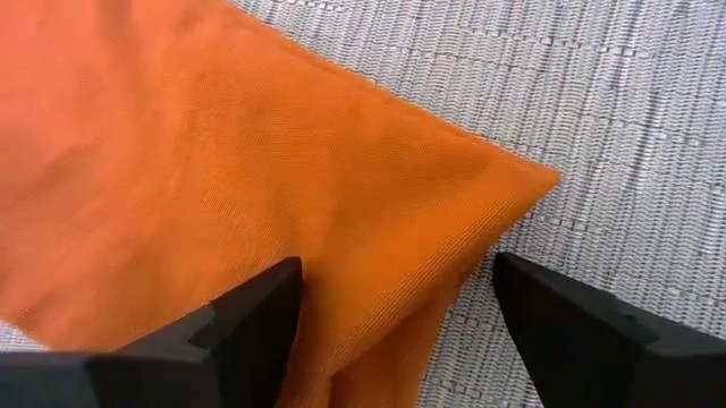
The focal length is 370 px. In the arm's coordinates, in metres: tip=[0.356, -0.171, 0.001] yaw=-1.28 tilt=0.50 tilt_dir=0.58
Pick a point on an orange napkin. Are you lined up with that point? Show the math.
Orange napkin: at (210, 156)
Where the gripper would land: (399, 271)
Gap right in the image ≈ -0.065 m
Gap up in the image ≈ 0.038 m
Image right, in the arm's axes = (cos(yaw), sin(yaw)) = (cos(-1.28), sin(-1.28)) = (0.287, -0.958)
Image up, in the arm's axes = (-sin(yaw), cos(yaw)) = (0.958, 0.287)
Move = gap right × image right + gap up × image up = -0.065 × (0.287, -0.958) + 0.038 × (0.958, 0.287) = (0.018, 0.073) m
Goal = tip + move = (0.356, -0.171) + (0.018, 0.073) = (0.374, -0.098) m
Length of the move = √(0.018² + 0.073²) = 0.075 m
Lined up (within 0.02 m)? 0.075 ≥ 0.02, so no
